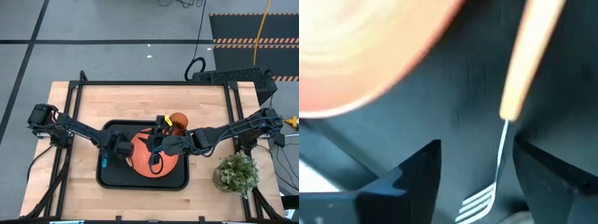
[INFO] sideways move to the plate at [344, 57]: 0.074 meters to the left
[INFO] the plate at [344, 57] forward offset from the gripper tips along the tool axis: 0.014 meters
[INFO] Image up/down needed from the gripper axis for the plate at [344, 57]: up
